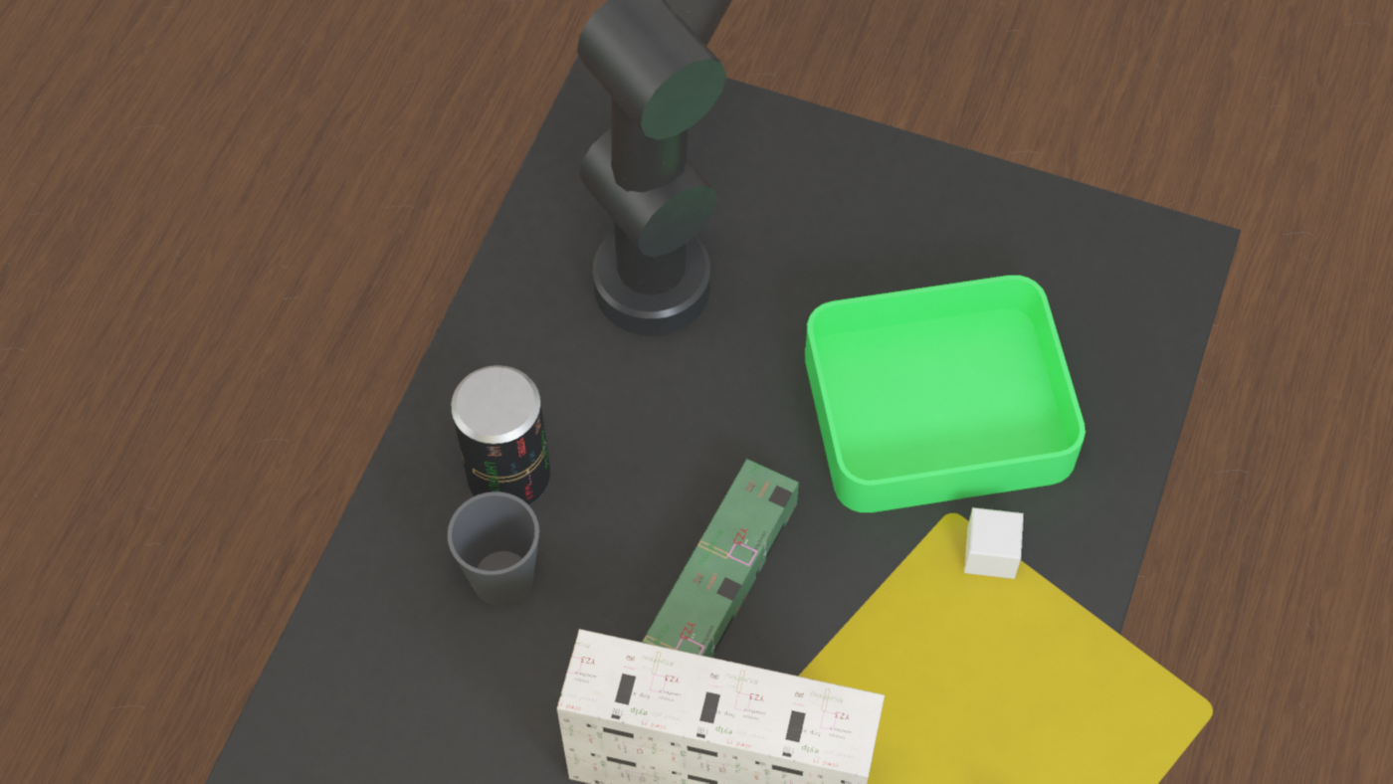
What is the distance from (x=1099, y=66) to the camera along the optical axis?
2.735 meters

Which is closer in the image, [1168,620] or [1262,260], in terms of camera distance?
[1168,620]

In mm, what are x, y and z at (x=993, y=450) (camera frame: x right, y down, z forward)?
(236, 46, 1647)

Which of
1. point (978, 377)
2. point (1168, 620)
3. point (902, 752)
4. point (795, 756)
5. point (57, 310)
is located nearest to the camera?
point (795, 756)

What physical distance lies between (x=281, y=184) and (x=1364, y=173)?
54.59 inches

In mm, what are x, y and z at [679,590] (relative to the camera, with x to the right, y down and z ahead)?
(-13, 149, 1548)

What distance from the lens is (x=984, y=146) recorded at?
2.671 metres

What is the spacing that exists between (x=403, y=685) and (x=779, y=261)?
1.564 feet

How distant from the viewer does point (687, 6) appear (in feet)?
4.861

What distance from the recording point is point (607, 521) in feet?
5.317

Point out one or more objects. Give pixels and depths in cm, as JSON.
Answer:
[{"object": "can", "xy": [501, 433], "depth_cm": 152.1}]

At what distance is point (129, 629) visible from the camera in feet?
7.700

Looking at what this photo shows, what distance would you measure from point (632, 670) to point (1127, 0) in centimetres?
168.0

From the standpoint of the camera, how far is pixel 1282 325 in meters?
2.537

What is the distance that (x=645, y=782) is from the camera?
1484 mm

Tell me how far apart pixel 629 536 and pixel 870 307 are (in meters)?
0.271

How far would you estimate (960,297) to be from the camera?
168.4cm

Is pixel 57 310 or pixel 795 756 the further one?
pixel 57 310
